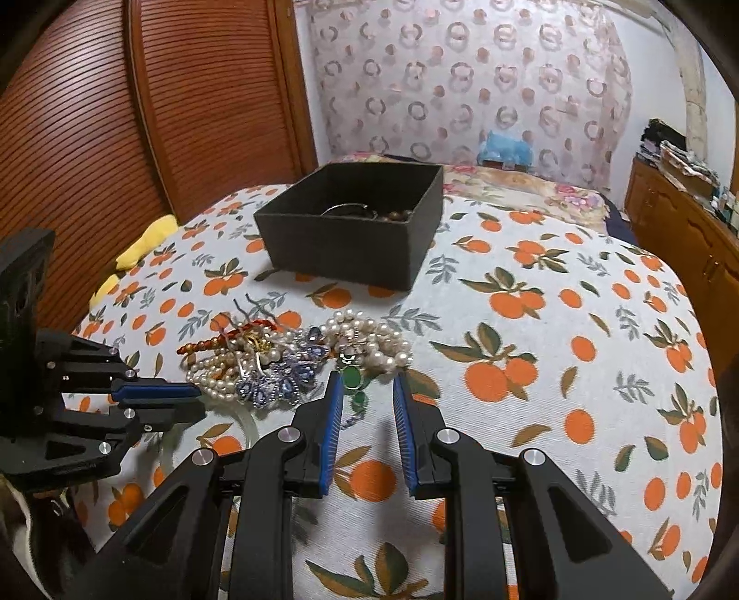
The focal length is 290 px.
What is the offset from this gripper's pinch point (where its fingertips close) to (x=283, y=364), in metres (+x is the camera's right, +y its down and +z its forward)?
(-0.049, -0.006, 0.026)

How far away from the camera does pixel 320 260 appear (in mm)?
216

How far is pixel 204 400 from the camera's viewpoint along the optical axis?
15.8 cm

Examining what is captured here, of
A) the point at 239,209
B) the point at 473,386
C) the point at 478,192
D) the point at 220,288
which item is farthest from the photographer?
the point at 478,192

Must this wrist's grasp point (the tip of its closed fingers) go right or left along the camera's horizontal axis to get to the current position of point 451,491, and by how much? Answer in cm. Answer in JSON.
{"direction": "right", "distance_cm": 2.1}

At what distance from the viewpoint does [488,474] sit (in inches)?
2.42

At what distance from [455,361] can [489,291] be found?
6.9cm

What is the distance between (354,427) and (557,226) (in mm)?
283

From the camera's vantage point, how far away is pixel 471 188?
3.500 ft

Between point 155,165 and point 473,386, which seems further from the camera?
point 155,165

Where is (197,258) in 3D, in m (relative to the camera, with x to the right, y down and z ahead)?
(-0.203, -0.063, 0.292)

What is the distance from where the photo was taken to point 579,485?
93mm

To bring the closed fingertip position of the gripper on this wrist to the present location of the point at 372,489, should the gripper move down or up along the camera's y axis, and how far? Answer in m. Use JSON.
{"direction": "down", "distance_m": 0.047}

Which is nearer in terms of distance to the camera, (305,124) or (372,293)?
(372,293)

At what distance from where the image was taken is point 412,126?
68.60 inches

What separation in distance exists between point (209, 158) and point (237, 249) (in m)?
0.84

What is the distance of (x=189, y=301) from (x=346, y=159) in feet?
4.45

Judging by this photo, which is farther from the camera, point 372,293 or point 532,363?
point 372,293

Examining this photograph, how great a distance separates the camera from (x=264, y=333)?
17.8 centimetres

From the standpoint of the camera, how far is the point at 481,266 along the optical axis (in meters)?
0.22

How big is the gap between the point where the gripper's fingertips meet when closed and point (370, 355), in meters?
0.03

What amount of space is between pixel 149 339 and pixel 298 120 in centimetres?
138.2

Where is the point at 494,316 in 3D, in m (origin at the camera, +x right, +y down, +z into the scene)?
(0.085, 0.003, 0.180)

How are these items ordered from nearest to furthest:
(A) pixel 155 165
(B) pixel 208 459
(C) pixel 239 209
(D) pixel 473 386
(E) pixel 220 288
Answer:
(B) pixel 208 459
(D) pixel 473 386
(E) pixel 220 288
(C) pixel 239 209
(A) pixel 155 165

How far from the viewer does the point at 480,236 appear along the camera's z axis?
0.813ft

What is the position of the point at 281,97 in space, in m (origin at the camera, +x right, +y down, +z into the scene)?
(-0.401, -0.997, 1.007)

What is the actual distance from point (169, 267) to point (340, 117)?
2172 mm
